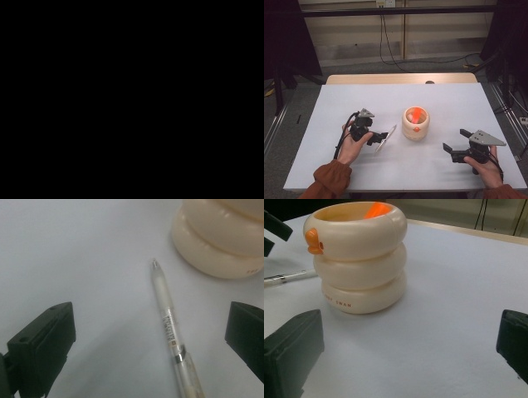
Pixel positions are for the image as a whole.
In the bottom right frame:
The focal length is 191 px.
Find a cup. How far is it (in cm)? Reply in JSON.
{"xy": [358, 256], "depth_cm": 16.6}
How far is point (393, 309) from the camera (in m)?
0.218
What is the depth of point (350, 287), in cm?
18.6
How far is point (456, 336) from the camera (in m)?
0.183
